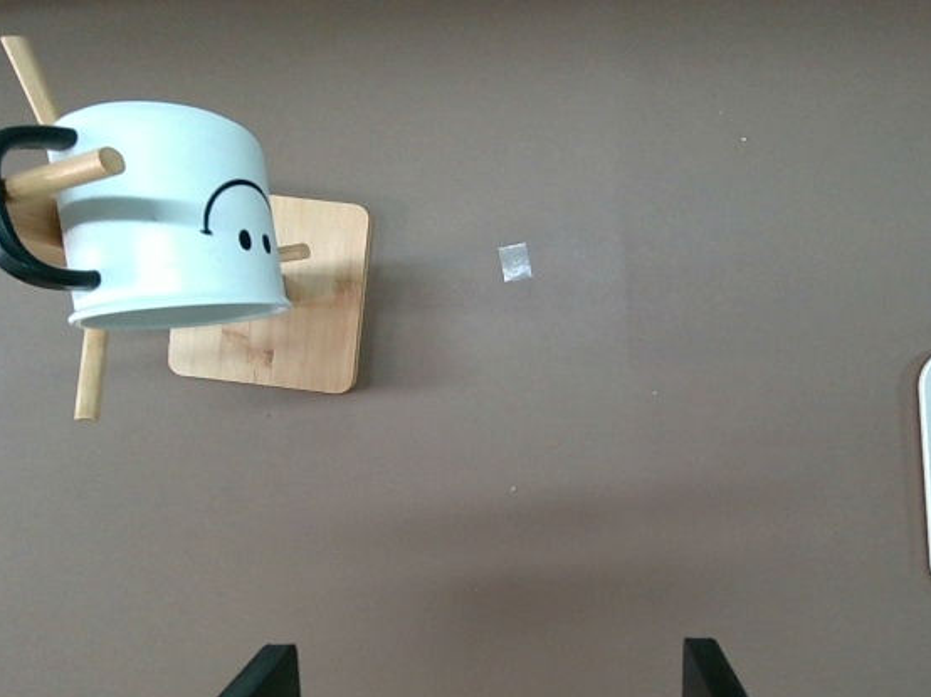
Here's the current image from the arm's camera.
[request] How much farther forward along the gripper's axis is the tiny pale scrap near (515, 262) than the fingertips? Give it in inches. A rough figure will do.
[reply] roughly 16 inches
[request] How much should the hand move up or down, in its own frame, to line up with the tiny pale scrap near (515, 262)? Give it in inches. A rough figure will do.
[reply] 6 inches up
